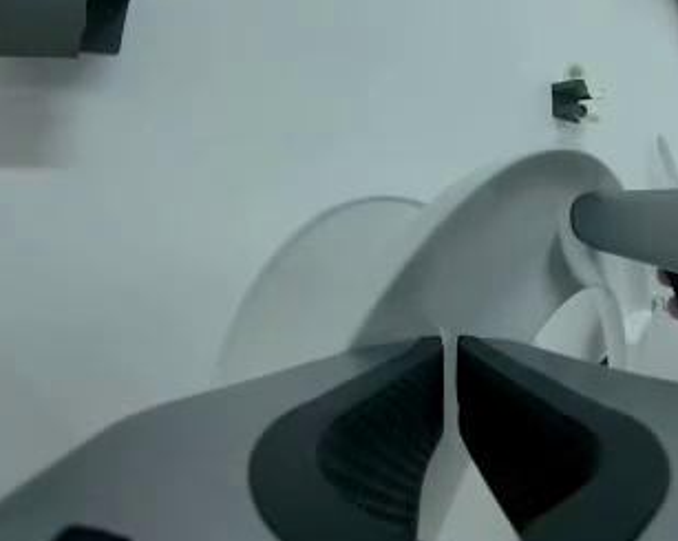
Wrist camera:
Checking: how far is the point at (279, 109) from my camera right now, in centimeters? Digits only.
46.0
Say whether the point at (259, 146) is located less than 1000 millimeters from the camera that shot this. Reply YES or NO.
YES
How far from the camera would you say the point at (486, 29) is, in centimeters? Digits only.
56.6
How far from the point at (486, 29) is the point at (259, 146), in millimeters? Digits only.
576
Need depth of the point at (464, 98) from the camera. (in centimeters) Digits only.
58.5
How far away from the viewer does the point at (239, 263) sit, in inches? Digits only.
19.4
